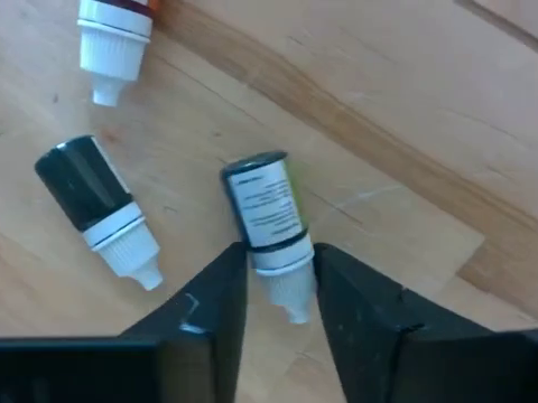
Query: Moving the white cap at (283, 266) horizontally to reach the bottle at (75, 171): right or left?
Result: left
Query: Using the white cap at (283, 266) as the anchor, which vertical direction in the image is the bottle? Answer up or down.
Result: up
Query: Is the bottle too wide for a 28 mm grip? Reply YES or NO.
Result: NO
